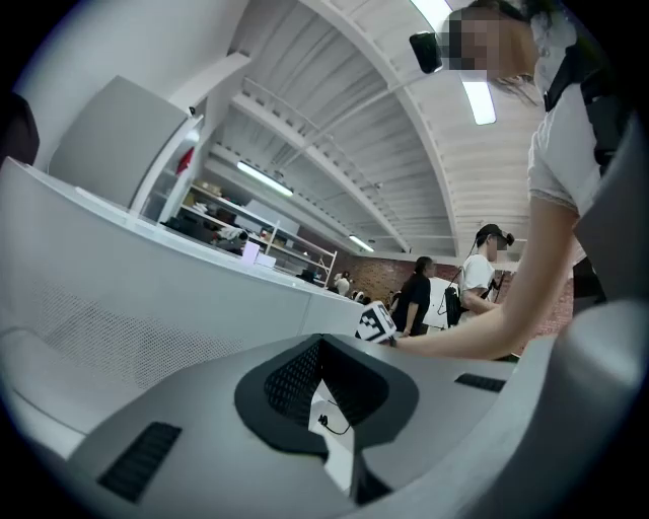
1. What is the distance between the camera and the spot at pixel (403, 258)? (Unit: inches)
~177in
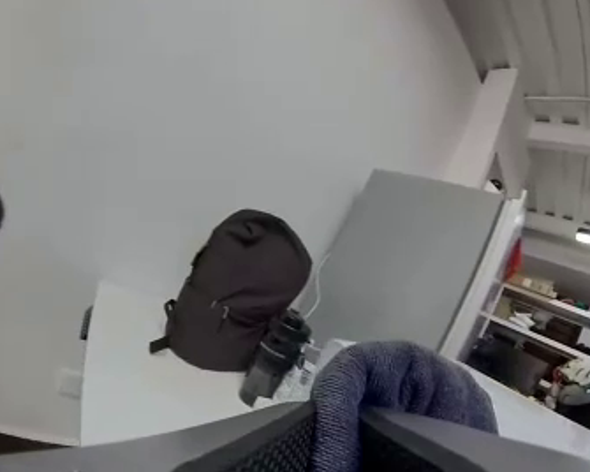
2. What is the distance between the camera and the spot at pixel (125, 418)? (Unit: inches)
~12in
